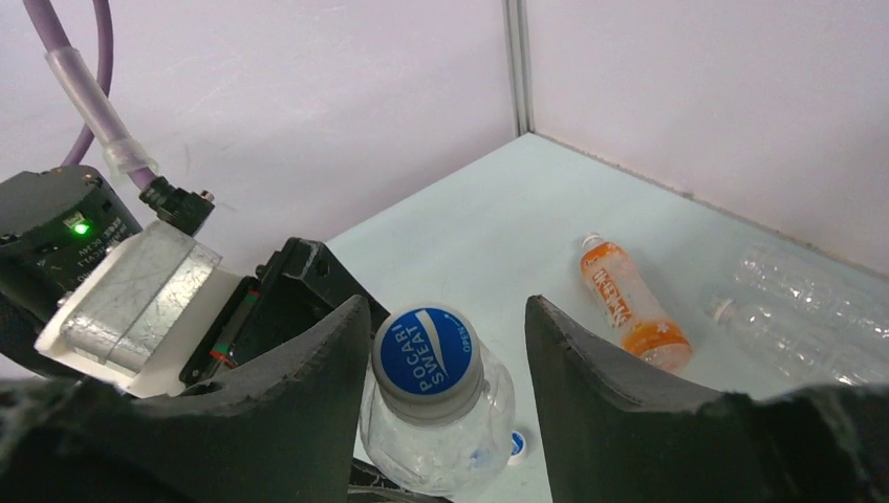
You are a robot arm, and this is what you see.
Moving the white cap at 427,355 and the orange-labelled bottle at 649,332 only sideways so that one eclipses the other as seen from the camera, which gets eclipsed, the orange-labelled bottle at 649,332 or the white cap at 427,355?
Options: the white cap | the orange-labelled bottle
the orange-labelled bottle
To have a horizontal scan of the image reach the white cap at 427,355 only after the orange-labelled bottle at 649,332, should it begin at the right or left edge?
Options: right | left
right
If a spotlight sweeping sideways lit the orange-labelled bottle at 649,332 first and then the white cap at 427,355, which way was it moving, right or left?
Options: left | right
left
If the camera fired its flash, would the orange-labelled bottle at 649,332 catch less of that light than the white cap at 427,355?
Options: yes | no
yes
